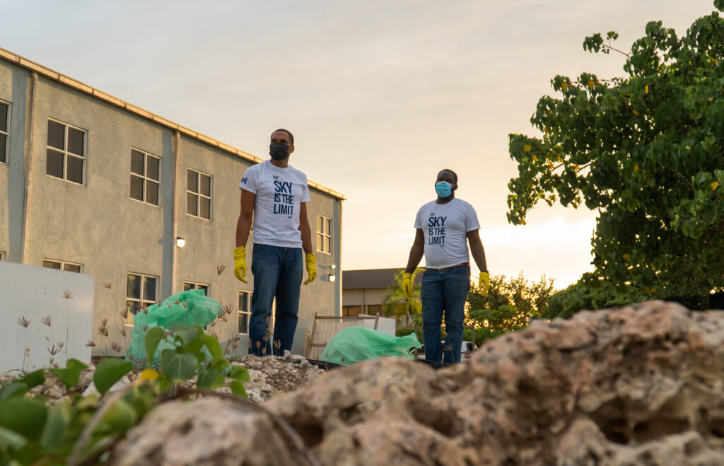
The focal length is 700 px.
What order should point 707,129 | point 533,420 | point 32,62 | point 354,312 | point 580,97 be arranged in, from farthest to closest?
point 354,312 > point 32,62 > point 580,97 > point 707,129 > point 533,420

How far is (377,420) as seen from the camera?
1.20m

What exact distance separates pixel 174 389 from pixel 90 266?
15.4 m

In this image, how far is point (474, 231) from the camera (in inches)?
272

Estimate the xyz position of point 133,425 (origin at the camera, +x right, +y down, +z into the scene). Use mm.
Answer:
(-357, 301, 1092)

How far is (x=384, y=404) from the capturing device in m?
1.23

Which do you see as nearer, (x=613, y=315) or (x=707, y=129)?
(x=613, y=315)

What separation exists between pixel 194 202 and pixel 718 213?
47.4 ft

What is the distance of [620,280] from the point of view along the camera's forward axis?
12.5m

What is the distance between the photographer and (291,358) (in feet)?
16.9

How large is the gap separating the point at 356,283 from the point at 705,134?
43.5 metres

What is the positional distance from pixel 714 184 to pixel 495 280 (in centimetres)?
4482

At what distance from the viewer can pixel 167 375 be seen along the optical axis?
1.58 metres

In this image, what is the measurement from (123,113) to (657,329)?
17.7 metres

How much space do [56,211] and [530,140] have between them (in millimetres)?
10226

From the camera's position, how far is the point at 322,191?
26.0 metres

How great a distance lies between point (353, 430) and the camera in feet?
3.90

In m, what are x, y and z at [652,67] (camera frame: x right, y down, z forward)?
(5.02, -2.86, 12.07)

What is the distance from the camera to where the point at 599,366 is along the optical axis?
1293mm

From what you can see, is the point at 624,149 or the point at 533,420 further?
the point at 624,149

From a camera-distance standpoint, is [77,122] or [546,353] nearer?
[546,353]

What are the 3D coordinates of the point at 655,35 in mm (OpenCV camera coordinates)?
(5049, -3399, 12023)

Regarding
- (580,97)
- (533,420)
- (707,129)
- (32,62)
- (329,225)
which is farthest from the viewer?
(329,225)
